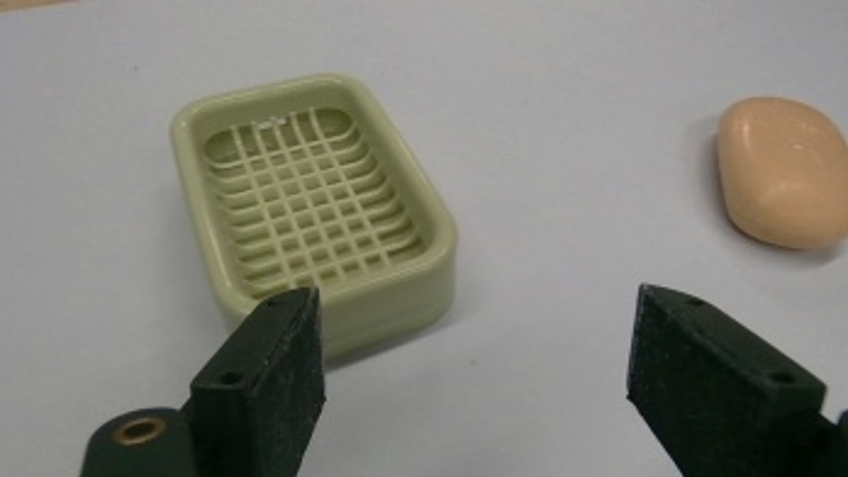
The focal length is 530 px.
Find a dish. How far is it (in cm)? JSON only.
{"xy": [315, 203], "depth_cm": 21.5}
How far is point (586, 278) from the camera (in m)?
0.215
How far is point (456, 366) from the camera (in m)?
0.189
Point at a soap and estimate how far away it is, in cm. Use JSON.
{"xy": [788, 169], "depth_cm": 22.5}
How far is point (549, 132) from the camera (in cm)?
26.9
